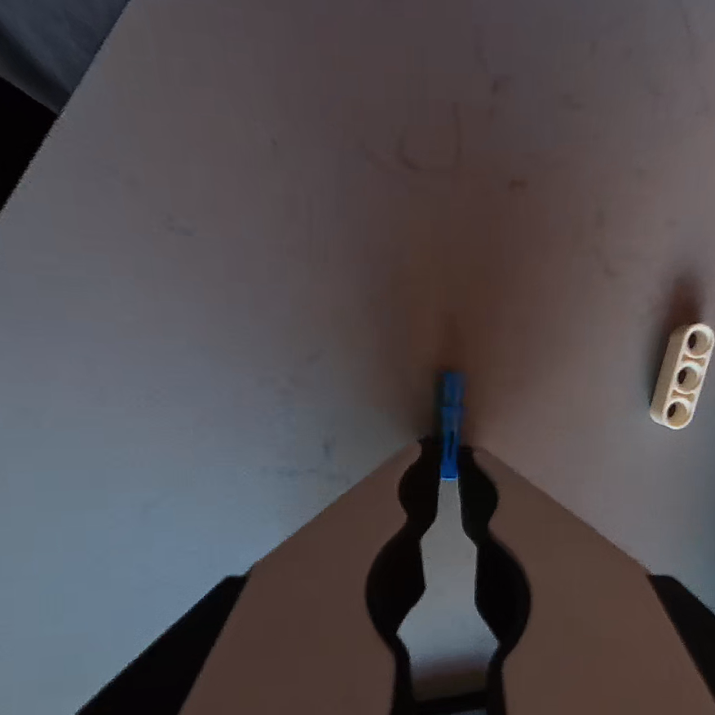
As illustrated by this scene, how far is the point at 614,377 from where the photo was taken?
150mm

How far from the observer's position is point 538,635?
7.6 centimetres

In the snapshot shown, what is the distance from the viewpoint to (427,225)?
0.498 feet

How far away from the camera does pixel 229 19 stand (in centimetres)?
15.3

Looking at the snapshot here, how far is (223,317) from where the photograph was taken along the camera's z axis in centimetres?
15.4
